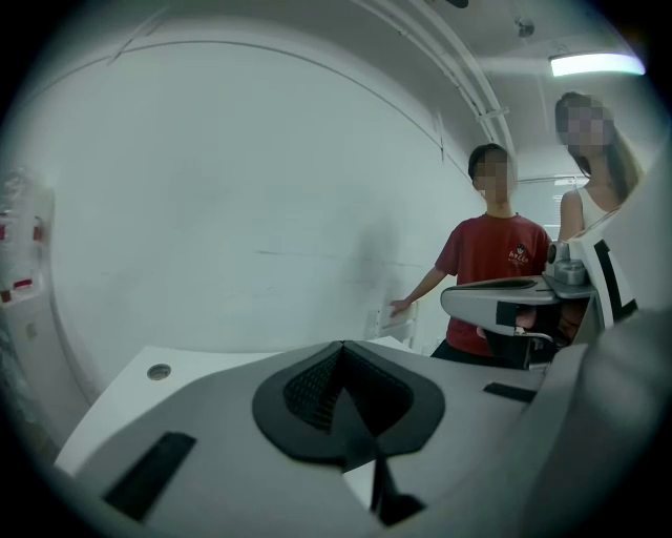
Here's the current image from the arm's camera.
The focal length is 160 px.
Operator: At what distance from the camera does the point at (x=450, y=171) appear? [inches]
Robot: 46.4 inches
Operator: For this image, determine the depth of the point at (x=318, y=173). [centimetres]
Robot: 60.3 centimetres
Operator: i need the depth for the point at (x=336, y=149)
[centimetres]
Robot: 62.9 centimetres
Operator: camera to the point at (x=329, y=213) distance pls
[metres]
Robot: 0.643 metres
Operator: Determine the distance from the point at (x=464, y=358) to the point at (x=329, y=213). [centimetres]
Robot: 83.2 centimetres
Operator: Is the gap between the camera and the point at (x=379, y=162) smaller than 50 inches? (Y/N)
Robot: Y
